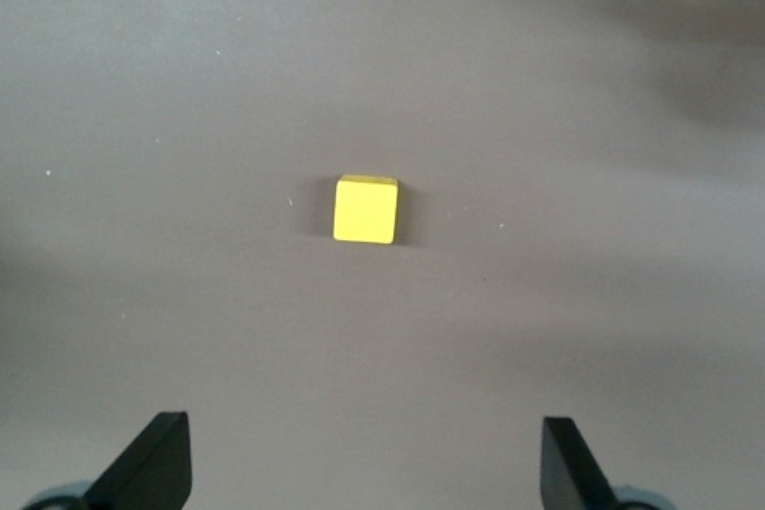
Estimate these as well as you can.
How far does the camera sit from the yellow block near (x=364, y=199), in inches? Approx. 19.4 inches.
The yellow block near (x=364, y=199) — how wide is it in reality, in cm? Approx. 5.0 centimetres.
